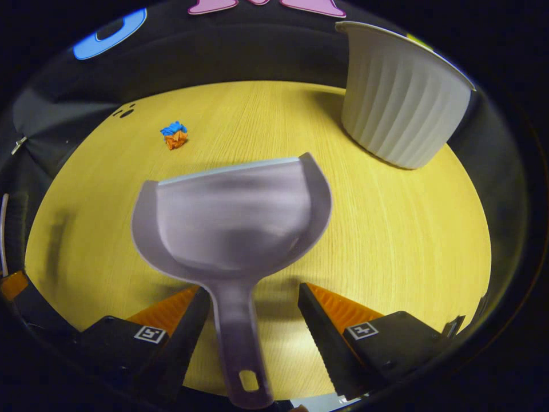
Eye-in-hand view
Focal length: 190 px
The depth at the point at <136, 251> is 163 mm.
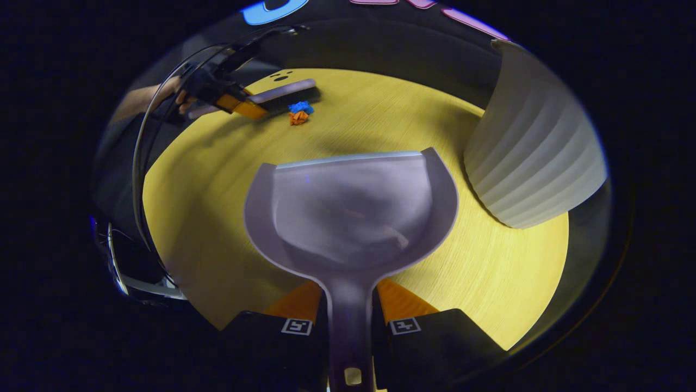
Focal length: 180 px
The depth at the point at <441, 110> is 288 mm.
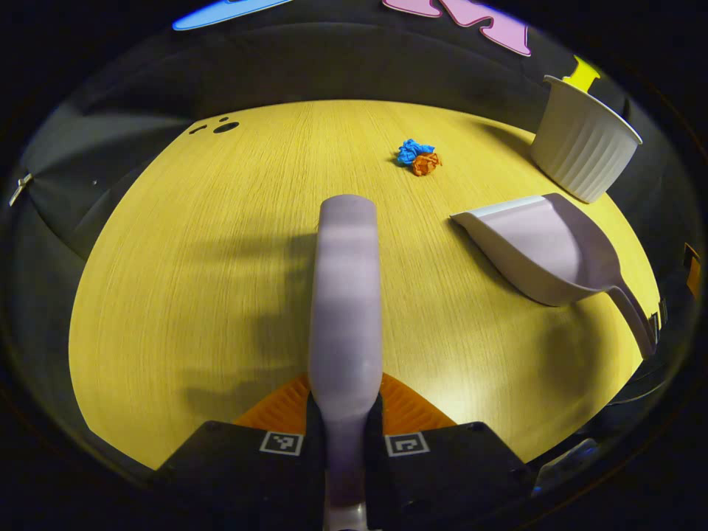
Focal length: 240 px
The depth at the point at <534, 341> is 152 mm.
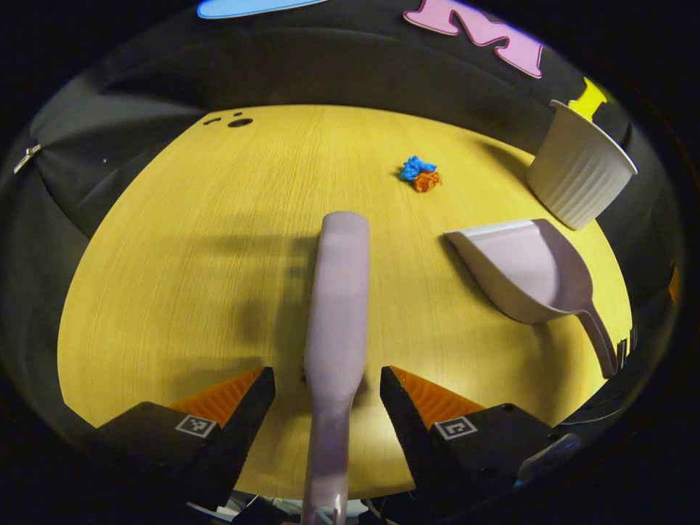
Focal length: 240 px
The depth at the point at <242, 203> is 234 mm.
